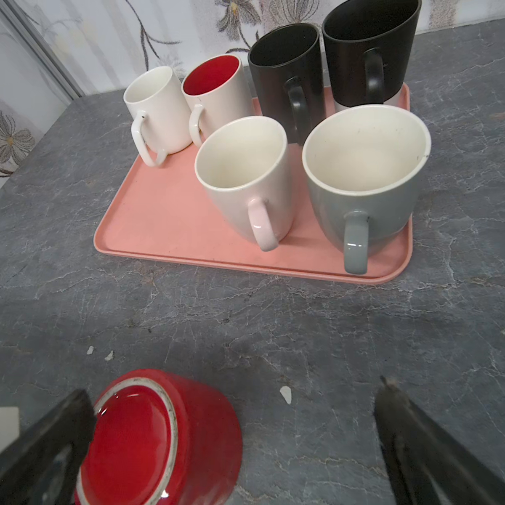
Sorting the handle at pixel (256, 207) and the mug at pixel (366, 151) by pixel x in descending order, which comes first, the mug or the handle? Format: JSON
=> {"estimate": "the mug"}
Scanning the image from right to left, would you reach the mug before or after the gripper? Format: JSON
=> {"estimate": "before"}
